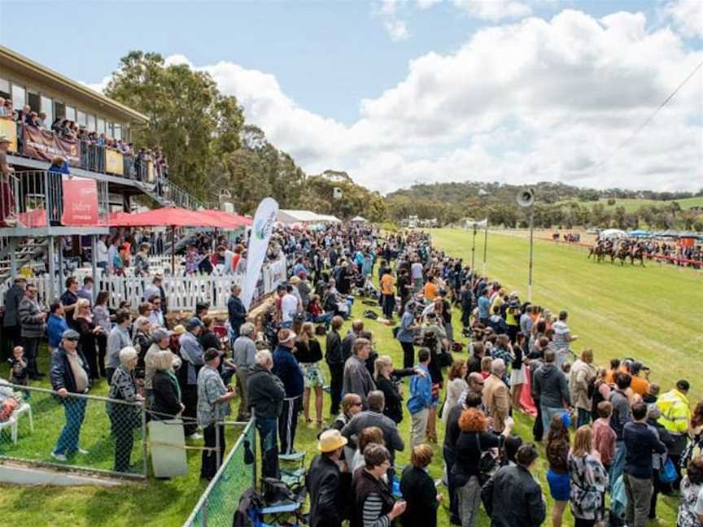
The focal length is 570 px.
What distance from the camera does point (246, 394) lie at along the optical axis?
24.8 feet

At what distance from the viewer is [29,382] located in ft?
32.3

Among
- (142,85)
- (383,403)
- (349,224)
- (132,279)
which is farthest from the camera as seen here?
(349,224)

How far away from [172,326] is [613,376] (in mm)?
9313

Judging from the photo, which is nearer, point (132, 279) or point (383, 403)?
point (383, 403)

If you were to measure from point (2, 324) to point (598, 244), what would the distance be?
42.2 meters

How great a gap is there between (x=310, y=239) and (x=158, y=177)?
10832mm

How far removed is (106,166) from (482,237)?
5806 centimetres

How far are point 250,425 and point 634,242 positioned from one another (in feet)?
149

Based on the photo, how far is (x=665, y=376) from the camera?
1405 cm

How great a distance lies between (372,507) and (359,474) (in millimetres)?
271

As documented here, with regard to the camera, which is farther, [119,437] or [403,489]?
[119,437]

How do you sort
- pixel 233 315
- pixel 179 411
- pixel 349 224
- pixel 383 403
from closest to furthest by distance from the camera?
pixel 383 403 → pixel 179 411 → pixel 233 315 → pixel 349 224

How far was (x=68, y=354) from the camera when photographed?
7293 millimetres

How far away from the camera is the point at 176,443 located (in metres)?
6.83

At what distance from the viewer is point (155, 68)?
3719 centimetres

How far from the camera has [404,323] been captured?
1127 cm

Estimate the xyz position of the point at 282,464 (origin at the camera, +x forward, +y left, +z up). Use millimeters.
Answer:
(7398, 898, -2629)

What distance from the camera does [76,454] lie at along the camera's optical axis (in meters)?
7.28

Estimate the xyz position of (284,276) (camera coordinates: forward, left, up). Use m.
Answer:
(19.80, 2.34, -0.44)

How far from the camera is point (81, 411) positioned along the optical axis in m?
7.09

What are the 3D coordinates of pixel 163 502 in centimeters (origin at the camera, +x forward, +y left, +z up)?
(648, 215, -273)
